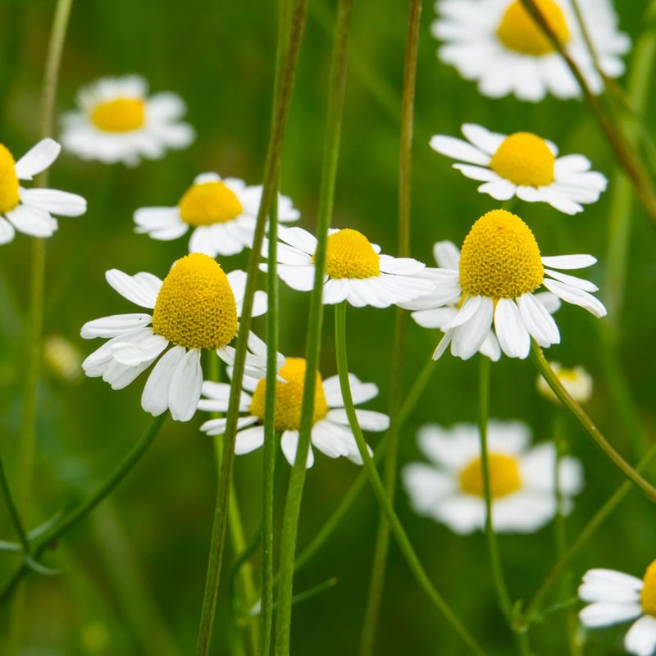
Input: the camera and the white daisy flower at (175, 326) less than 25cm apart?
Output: yes
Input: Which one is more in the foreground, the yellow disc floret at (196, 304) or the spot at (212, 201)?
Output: The yellow disc floret at (196, 304) is closer to the camera.
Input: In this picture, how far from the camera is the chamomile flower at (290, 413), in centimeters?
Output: I'd estimate 18.0cm.
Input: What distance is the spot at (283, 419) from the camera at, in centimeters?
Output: I'd say 18.1cm.
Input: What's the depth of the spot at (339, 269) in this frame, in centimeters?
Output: The depth is 17.0cm.
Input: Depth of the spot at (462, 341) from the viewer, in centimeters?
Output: 16.7cm, roughly.
